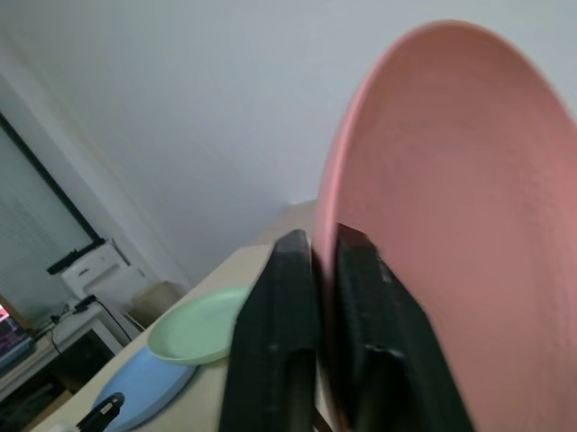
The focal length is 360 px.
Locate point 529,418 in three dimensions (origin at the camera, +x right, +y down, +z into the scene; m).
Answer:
(0.094, 0.078, 0.134)

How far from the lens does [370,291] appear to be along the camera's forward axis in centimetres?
6.7

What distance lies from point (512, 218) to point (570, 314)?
52mm

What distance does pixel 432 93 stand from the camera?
0.454 feet

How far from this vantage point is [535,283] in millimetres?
168

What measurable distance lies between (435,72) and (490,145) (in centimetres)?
5.5

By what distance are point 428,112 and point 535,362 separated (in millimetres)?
116

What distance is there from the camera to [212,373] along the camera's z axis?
0.471 metres

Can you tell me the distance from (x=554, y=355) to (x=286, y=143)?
0.731m

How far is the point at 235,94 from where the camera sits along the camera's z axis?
2.775 ft

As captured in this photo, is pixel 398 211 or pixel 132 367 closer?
pixel 398 211

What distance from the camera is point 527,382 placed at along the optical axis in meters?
0.144

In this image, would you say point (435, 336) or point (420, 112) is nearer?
point (435, 336)

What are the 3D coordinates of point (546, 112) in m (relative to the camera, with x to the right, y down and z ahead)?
(0.126, -0.050, 0.169)

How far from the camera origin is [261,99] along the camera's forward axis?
2.671 ft

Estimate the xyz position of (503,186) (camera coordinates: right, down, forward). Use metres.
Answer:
(0.106, -0.014, 0.170)

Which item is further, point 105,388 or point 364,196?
point 105,388

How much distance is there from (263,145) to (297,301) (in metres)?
0.838

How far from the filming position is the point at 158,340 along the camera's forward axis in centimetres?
53.4

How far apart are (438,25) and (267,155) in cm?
78.3

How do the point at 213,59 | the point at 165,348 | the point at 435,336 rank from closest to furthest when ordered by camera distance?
the point at 435,336 → the point at 165,348 → the point at 213,59

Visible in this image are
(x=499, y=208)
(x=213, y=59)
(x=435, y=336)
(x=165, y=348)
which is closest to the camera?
(x=435, y=336)

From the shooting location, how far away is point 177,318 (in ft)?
1.963
